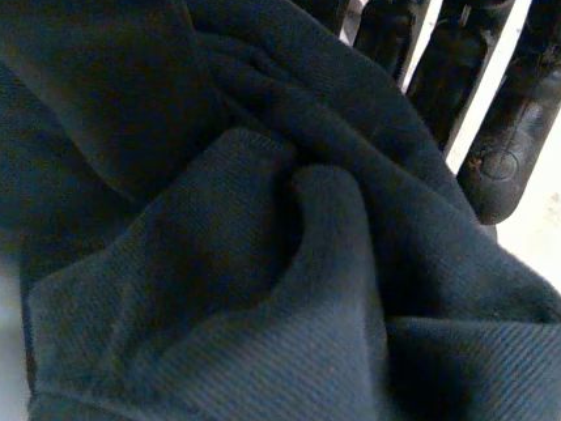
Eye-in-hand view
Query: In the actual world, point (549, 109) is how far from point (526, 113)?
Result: 0.6 cm
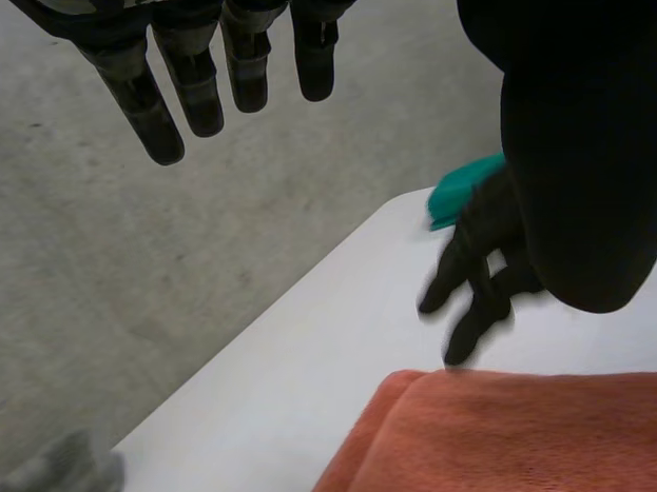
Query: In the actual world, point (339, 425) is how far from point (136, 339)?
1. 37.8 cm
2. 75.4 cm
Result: 1
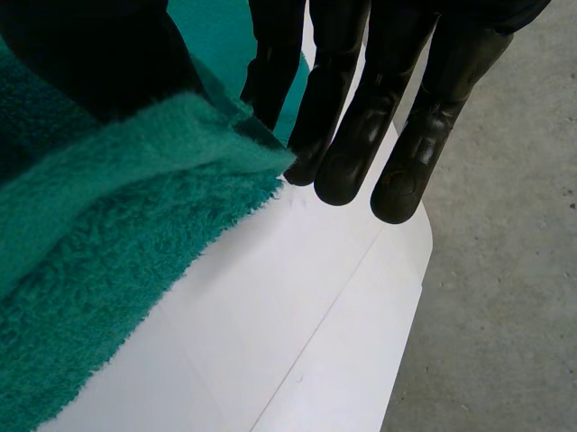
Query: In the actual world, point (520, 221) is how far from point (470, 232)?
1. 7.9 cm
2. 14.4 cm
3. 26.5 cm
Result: 1
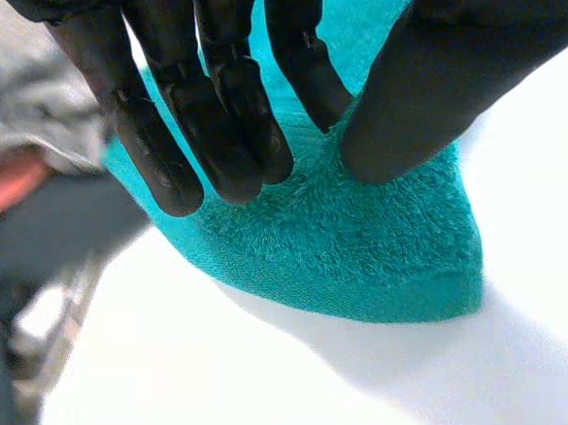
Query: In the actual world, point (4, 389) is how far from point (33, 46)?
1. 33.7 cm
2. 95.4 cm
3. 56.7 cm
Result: 3
